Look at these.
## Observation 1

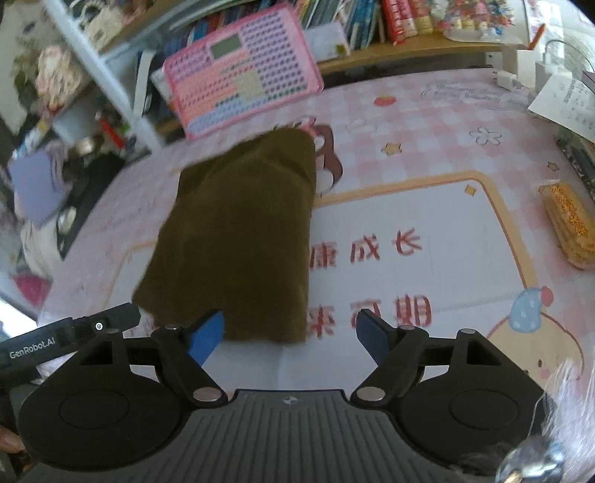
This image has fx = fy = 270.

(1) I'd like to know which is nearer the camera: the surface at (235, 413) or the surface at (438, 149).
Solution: surface at (235, 413)
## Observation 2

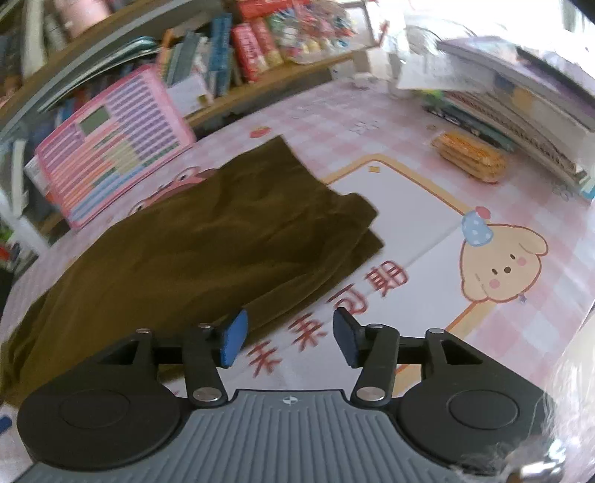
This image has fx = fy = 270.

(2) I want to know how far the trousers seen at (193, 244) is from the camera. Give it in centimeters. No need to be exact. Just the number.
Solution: 26
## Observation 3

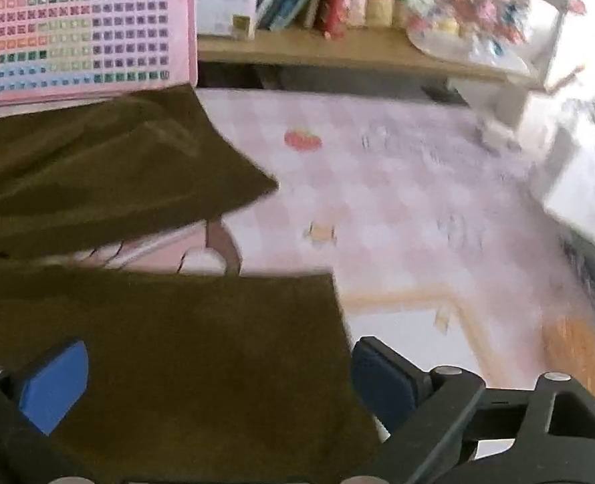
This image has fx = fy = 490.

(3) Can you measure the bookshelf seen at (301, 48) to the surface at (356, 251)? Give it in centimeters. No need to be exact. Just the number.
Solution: 31
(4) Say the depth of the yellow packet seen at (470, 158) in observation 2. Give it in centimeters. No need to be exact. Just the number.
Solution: 22
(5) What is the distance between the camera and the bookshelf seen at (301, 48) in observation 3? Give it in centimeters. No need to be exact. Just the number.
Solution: 57
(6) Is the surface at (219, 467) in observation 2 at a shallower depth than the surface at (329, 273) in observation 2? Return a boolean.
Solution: true
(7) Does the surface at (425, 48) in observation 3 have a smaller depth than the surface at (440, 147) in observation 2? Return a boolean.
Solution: false
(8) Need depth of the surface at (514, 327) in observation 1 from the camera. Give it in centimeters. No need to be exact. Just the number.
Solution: 14
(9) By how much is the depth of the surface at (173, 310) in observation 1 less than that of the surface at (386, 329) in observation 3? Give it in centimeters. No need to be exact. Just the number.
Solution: 9
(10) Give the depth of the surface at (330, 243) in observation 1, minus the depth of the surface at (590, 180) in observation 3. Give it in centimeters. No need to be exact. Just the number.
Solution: -13
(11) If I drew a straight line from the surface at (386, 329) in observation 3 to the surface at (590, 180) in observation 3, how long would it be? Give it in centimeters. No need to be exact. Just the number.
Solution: 24
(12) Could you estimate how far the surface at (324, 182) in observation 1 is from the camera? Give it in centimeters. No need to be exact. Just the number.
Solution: 30
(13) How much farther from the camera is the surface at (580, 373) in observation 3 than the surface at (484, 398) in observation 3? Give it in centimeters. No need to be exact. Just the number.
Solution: 19
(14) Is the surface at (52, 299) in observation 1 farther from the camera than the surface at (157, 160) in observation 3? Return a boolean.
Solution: true
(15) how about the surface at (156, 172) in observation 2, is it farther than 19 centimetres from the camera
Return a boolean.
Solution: true
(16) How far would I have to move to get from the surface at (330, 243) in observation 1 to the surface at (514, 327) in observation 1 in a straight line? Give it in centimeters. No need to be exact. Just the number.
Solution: 17
